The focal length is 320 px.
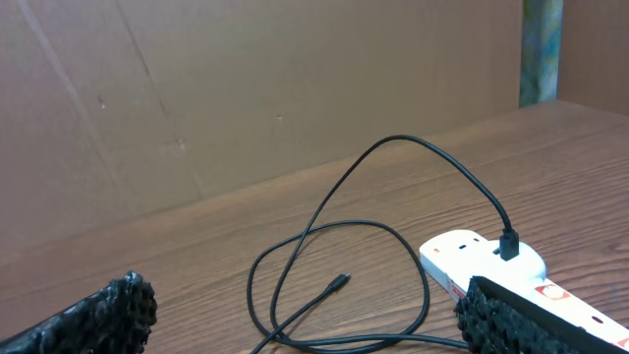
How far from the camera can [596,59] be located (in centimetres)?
54.1

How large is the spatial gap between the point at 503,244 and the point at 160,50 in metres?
0.56

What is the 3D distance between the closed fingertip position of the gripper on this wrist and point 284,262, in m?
0.32

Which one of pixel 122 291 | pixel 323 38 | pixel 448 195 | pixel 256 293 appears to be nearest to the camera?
pixel 122 291

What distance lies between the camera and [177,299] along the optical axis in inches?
15.66

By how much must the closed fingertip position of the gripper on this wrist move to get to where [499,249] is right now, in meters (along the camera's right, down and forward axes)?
(0.162, 0.028, 0.178)

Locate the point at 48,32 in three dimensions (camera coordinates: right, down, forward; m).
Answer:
(-0.421, -0.228, 0.506)

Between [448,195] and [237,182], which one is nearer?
[448,195]

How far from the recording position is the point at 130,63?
53.4 centimetres

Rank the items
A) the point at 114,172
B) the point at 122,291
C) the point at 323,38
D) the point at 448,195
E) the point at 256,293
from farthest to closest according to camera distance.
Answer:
the point at 114,172 > the point at 323,38 > the point at 448,195 > the point at 256,293 > the point at 122,291

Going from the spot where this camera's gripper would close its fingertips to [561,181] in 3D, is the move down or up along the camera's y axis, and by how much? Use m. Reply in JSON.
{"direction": "up", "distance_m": 0.028}

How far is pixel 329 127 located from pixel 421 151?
0.572 feet

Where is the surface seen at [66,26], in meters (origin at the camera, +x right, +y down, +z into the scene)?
(-0.392, -0.239, 0.505)

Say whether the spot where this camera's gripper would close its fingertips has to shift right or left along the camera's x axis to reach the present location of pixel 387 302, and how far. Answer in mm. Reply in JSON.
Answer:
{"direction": "right", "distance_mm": 74}

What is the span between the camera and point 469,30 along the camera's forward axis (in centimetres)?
57.2

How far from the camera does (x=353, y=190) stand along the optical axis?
0.52m

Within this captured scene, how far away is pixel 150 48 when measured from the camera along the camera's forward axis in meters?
0.53

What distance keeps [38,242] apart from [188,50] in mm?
500

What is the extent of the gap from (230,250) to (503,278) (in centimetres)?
34.7

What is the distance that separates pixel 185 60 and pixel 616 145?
0.66 m

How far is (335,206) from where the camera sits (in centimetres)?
49.2

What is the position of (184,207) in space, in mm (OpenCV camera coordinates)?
(-257, 65, 642)

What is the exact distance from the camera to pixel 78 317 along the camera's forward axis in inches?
2.64

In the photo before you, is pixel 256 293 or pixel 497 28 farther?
pixel 497 28

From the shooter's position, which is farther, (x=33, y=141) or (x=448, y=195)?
(x=33, y=141)

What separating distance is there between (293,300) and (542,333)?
0.31m

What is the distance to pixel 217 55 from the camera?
1.786ft
